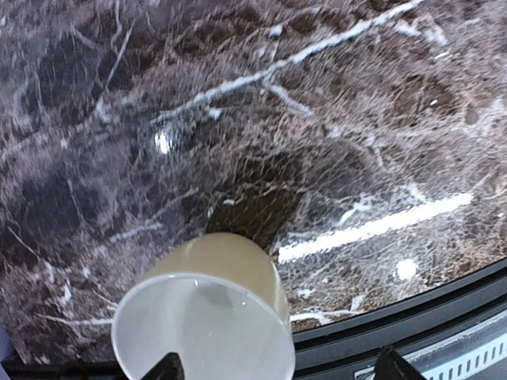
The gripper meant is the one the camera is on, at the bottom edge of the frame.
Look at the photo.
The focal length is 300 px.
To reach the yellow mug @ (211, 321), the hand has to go left.
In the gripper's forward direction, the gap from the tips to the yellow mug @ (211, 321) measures 3 inches.
